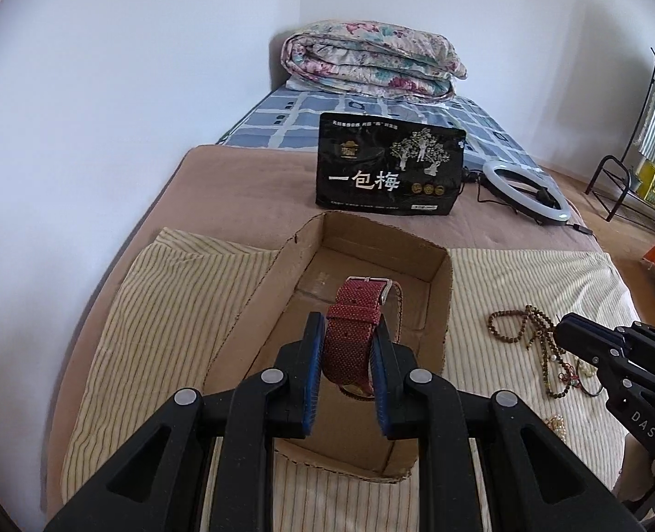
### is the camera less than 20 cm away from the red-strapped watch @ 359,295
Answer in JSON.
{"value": true}

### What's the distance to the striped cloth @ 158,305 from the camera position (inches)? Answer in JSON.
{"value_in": 11.7}

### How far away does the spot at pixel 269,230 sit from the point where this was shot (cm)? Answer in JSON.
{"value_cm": 40.2}

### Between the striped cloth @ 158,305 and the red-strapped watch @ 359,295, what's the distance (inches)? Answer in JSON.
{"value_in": 11.2}

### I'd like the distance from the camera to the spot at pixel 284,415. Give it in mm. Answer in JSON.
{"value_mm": 70}

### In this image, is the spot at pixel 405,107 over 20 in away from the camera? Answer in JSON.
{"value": true}

